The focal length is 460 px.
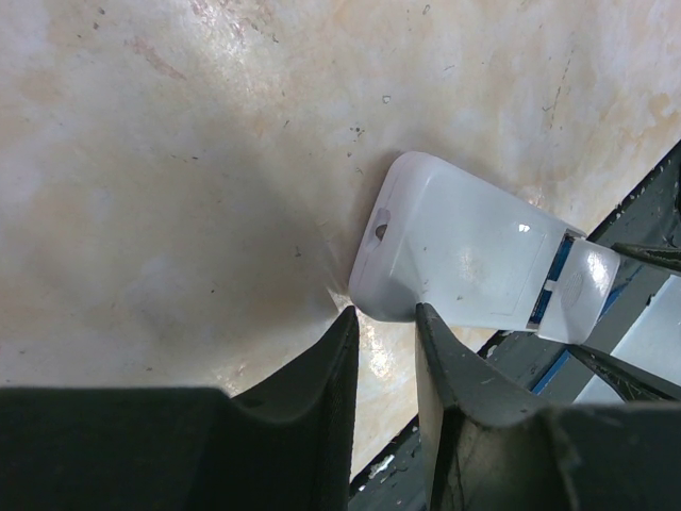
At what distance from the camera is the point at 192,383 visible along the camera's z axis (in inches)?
5.18

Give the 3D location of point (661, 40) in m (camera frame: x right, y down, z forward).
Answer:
(0.169, -0.113, 0.223)

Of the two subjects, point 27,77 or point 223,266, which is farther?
point 223,266

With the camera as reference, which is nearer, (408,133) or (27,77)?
(27,77)

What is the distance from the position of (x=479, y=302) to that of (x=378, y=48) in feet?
0.319

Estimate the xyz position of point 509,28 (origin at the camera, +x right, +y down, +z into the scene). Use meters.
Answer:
(0.059, -0.080, 0.156)

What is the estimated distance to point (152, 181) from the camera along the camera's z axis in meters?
0.108

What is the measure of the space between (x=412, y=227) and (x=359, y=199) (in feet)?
0.062

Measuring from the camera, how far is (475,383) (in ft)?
0.269

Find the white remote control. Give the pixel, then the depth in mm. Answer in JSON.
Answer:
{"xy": [463, 250], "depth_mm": 156}

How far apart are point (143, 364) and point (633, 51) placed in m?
0.248

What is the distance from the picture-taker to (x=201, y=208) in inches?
4.58

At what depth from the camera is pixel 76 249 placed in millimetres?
104

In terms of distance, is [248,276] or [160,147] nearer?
[160,147]

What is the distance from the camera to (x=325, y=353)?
10.2 centimetres

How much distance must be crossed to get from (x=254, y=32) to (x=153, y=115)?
3.0cm

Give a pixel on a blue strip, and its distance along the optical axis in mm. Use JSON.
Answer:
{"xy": [559, 268], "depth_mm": 194}

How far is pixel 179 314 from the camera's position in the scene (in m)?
0.122

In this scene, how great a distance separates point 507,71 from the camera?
16.3 cm
